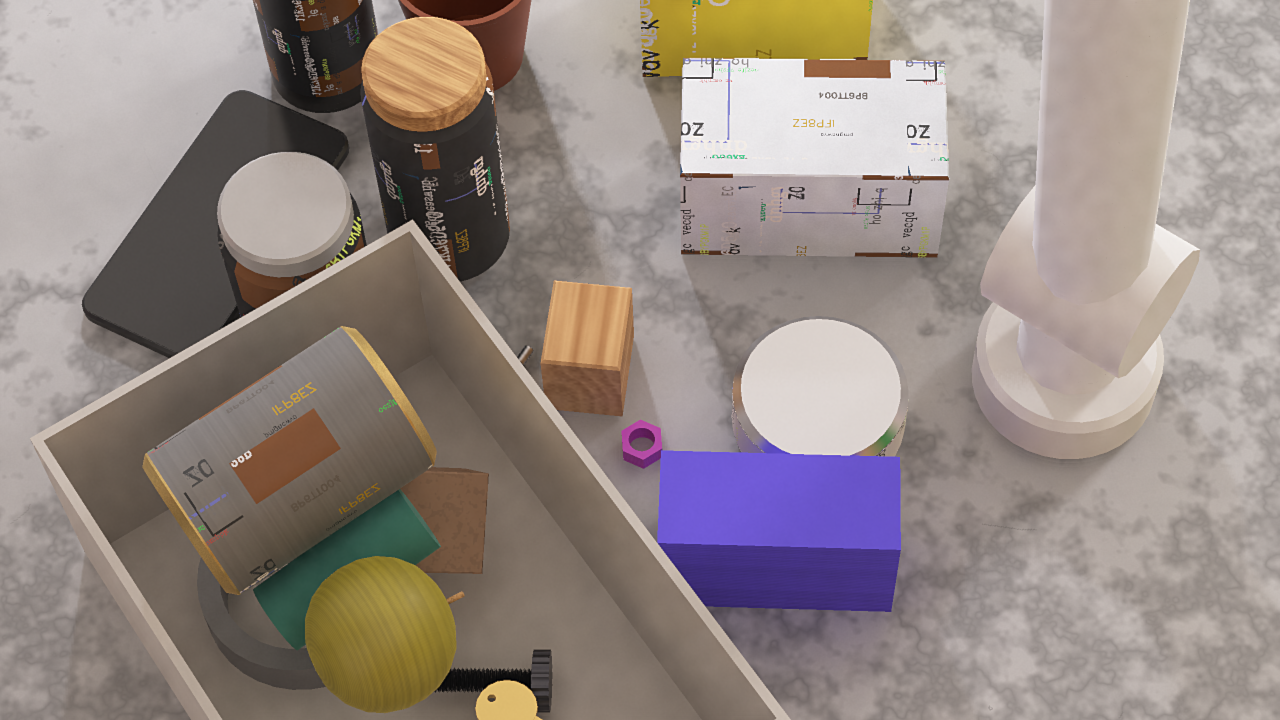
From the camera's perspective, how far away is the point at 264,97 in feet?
4.61

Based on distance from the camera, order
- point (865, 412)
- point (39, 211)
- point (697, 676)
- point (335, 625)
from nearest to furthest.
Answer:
point (335, 625) < point (697, 676) < point (865, 412) < point (39, 211)

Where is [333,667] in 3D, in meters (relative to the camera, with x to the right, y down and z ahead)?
(-0.129, 0.130, 1.116)

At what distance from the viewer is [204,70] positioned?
1.41 meters

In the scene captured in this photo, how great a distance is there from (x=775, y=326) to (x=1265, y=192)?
10.81 inches

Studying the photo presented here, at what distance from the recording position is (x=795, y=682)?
1.24 m

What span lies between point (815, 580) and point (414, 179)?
0.27m

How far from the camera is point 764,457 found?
1.22m

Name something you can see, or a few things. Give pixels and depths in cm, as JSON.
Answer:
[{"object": "can", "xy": [819, 391], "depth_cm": 127.2}, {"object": "block", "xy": [783, 528], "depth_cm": 119.9}]

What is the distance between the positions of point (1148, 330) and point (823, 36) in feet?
0.88

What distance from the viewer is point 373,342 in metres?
1.28

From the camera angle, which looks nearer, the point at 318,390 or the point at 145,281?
the point at 318,390

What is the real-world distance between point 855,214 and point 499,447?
211mm

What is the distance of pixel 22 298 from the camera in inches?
53.06

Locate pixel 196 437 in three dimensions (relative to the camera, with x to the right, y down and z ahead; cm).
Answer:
(-19.0, 3.3, 113.4)

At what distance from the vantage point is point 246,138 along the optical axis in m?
1.38

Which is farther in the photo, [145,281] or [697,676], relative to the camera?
[145,281]

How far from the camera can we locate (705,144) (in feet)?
4.25
